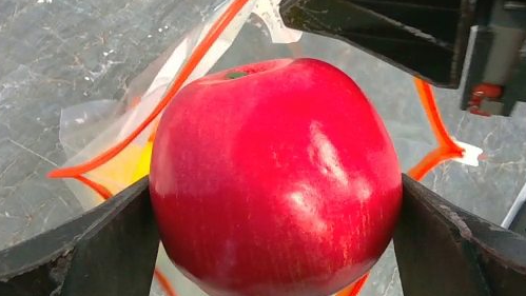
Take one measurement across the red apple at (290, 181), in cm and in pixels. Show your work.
True size ≈ 7.0 cm
Opposite edges: (156, 214), (396, 155)
Size in pixels = √((396 - 156)² + (214 - 155)²) = 247 px
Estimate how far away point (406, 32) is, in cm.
15.0
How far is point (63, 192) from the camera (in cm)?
32.9
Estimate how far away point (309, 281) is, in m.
0.102
